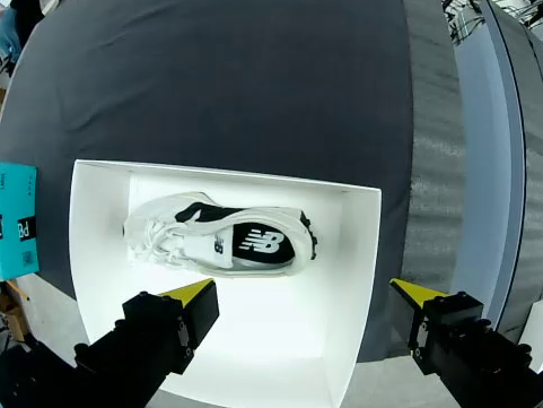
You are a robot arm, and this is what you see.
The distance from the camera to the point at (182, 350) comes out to 7cm.
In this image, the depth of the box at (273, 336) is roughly 36cm.
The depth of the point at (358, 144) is 35cm.
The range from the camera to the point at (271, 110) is 36cm.
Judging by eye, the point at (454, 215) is 34cm from the camera.
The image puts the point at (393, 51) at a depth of 34cm.
